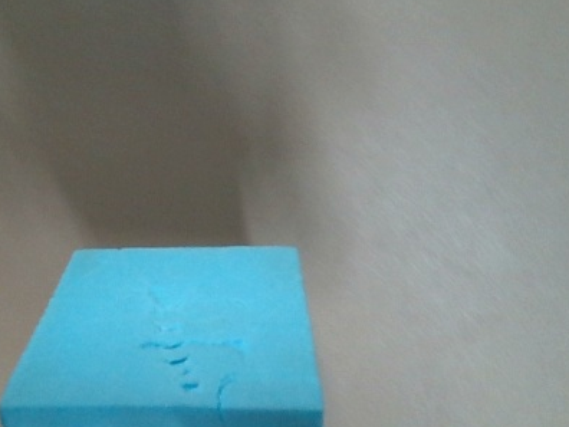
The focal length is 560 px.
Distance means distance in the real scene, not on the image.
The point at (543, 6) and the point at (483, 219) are 7.9 centimetres apart.
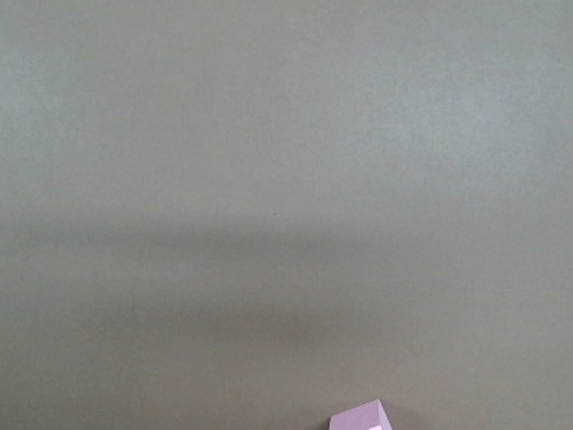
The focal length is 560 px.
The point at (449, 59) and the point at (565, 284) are 26.7 centimetres apart.
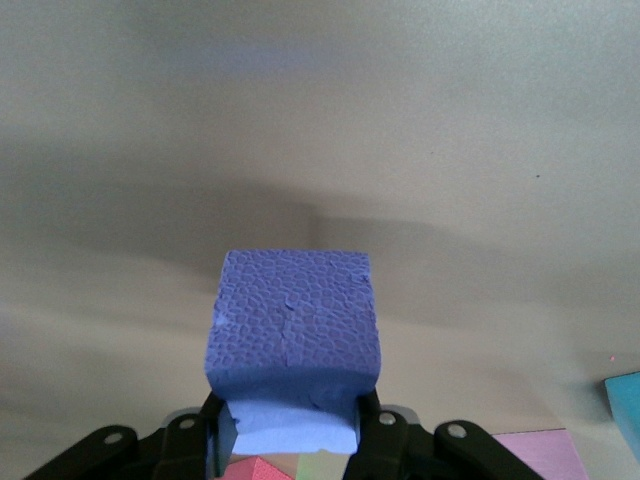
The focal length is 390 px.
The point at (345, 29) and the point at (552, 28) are 8.1 centimetres apart.
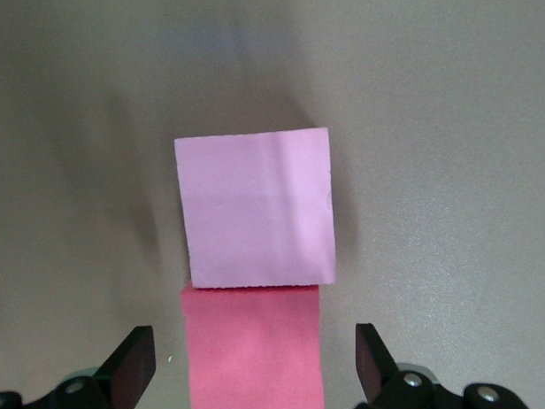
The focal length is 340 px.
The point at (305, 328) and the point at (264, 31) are 14.8 centimetres apart.
